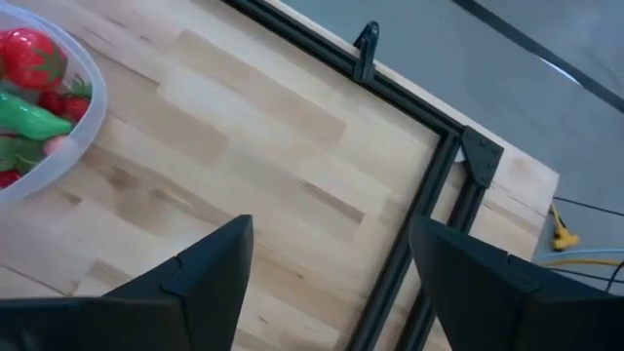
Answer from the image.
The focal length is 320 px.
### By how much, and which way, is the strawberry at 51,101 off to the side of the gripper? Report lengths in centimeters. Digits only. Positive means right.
-26.1

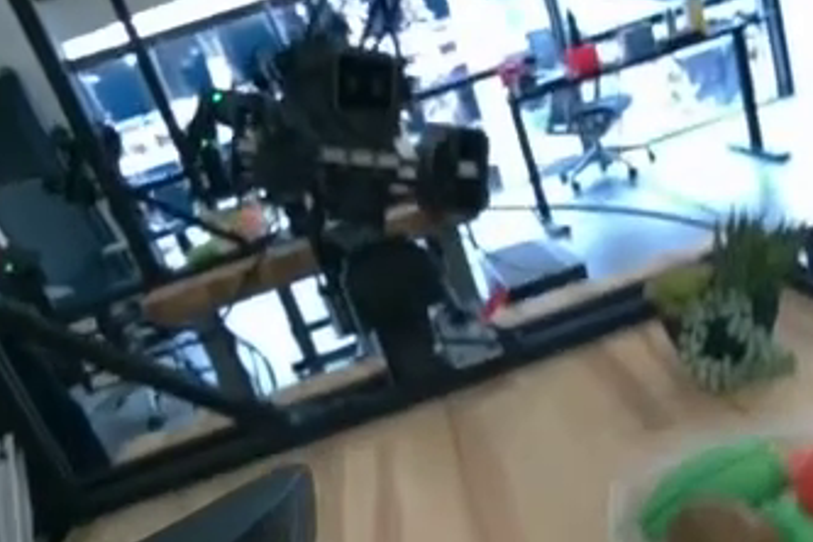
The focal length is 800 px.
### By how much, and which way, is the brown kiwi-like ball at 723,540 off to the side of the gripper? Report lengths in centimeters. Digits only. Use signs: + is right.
8.9

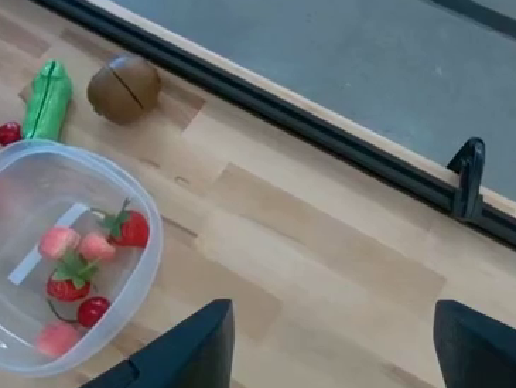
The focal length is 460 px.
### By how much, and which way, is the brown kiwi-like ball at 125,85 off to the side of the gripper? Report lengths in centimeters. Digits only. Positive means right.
-16.7

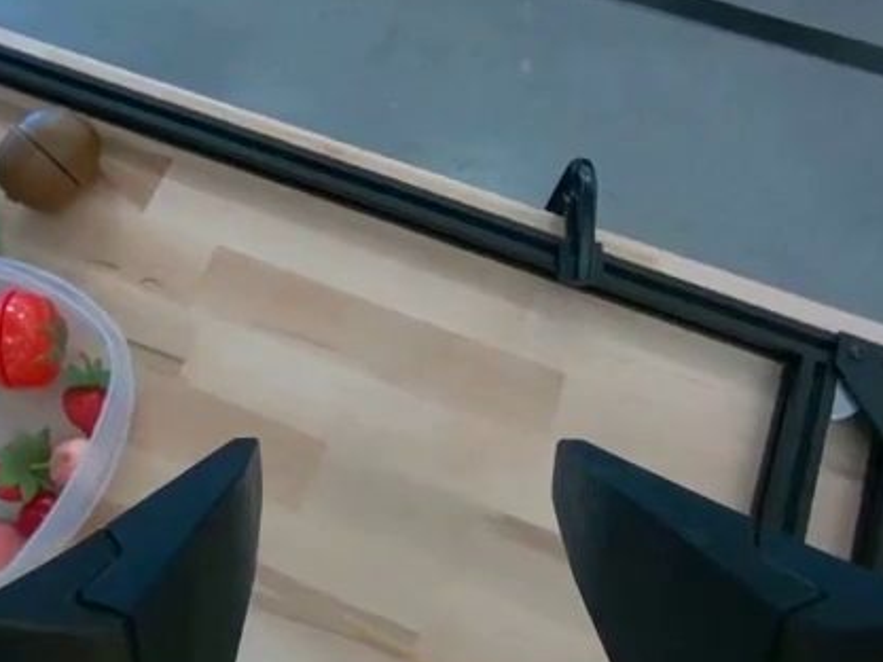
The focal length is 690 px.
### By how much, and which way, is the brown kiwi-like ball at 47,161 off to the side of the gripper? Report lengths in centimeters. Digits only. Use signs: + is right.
-19.4

